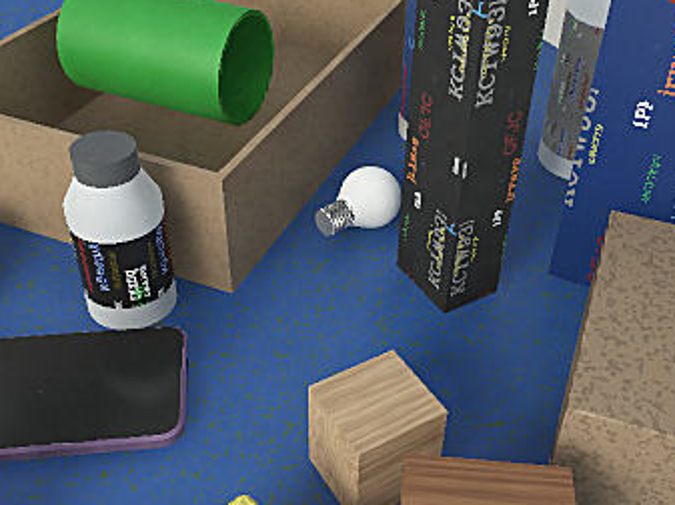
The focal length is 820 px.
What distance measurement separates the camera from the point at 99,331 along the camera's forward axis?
1.390 ft

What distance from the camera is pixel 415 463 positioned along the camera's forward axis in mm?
301

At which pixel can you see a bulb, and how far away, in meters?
(361, 201), 0.482 meters

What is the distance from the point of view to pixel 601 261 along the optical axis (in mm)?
380

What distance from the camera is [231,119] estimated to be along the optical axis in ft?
1.719

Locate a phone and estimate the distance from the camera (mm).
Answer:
(45, 393), 391 mm

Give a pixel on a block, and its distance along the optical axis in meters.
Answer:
(371,431), 0.324 meters

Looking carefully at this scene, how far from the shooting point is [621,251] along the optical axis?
386 millimetres

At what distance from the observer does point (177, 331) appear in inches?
16.69

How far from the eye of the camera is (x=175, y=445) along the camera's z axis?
37.8 cm

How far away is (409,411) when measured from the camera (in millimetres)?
332
